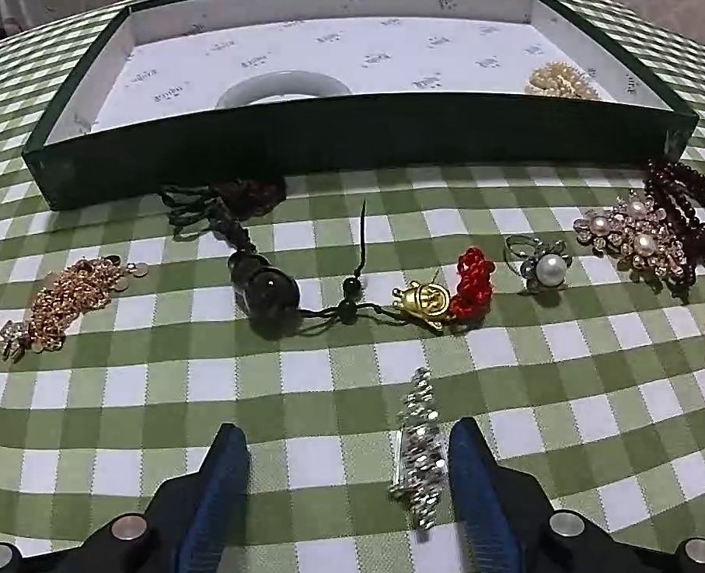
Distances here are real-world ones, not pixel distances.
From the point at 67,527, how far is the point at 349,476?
83 millimetres

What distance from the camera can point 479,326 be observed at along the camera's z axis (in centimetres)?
15.1

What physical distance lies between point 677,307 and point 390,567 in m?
0.146

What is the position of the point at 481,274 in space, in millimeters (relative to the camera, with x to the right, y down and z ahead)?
(41, -4, 147)

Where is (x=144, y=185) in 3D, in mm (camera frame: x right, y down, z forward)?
(-89, -44, 188)

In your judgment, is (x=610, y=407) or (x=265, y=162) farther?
(x=265, y=162)

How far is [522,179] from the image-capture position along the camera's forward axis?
0.203m

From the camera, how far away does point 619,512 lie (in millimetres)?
110

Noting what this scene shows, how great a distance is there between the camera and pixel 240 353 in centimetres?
14.3

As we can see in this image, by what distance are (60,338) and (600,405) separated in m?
0.182

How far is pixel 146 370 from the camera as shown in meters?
0.138

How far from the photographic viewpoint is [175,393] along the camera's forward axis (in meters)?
0.134

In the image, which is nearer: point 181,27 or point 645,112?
point 645,112

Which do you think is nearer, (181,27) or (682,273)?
(682,273)

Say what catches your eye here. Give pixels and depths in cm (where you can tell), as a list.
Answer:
- green tray [357,150]: 19.4 cm
- pearl brooch [633,242]: 16.7 cm
- pearl ring [544,270]
- black bead pendant [268,292]: 14.3 cm
- white bangle [284,89]
- dark-red bead bracelet [693,213]

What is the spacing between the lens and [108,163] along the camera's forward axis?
0.174 metres

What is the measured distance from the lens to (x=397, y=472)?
12.0 cm

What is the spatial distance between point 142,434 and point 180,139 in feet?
0.367
